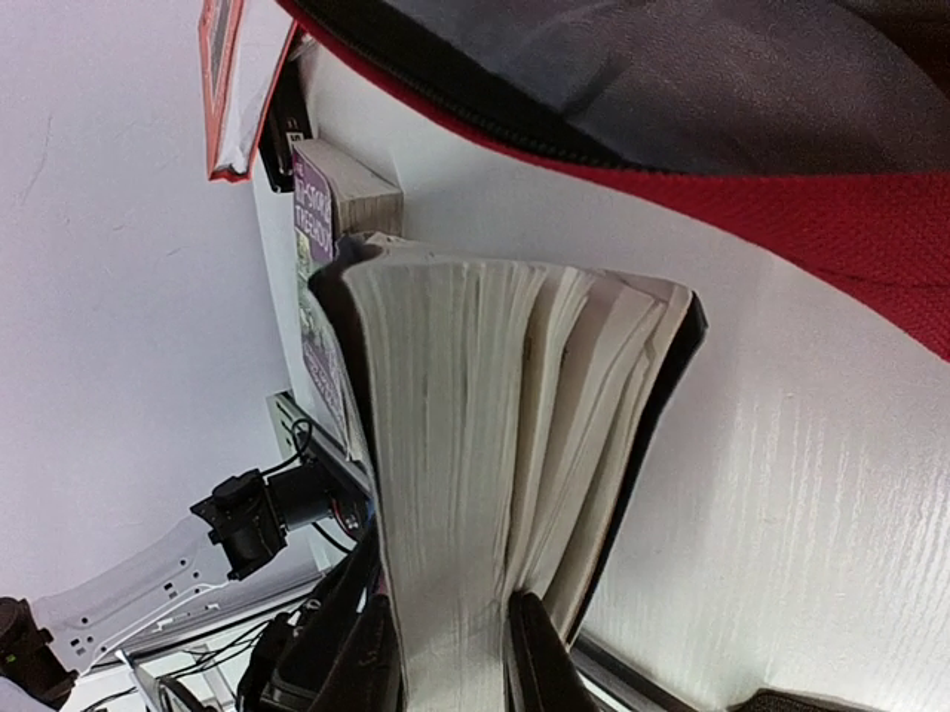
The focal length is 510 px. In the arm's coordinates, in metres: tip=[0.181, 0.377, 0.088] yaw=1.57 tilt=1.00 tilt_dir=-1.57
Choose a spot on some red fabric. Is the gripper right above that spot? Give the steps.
Red fabric: at (869, 233)
Where the gripper would land: (723, 457)
Error right in the image: about 0.038 m
Error up in the image: about 0.080 m
Image right, in the arm's axes = (cos(yaw), sin(yaw)) = (cos(1.57), sin(1.57)) = (0.001, 1.000)
Image up, in the arm's axes = (-sin(yaw), cos(yaw)) = (-1.000, 0.001)
Move = error right * image right + error up * image up = 0.038 * (0.001, 1.000) + 0.080 * (-1.000, 0.001) = (-0.080, 0.038) m
Target = tip + move = (0.181, 0.377) + (-0.080, 0.038) = (0.101, 0.415) m
Length of the move = sqrt((-0.080)^2 + 0.038^2) = 0.089 m
Lined up (within 0.02 m)? 0.089 >= 0.02, so no
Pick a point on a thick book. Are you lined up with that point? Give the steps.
Thick book: at (512, 381)
Where the gripper would land: (723, 457)
Error right in the image: about 0.000 m
Error up in the image: about 0.051 m
Image right, in the arm's axes = (cos(yaw), sin(yaw)) = (cos(1.57), sin(1.57)) = (0.001, 1.000)
Image up, in the arm's axes = (-sin(yaw), cos(yaw)) = (-1.000, 0.001)
Move = error right * image right + error up * image up = 0.000 * (0.001, 1.000) + 0.051 * (-1.000, 0.001) = (-0.051, 0.000) m
Target = tip + move = (0.181, 0.377) + (-0.051, 0.000) = (0.130, 0.377) m
Length of the move = sqrt((-0.051)^2 + 0.000^2) = 0.051 m
Lined up (within 0.02 m)? 0.051 >= 0.02, so no
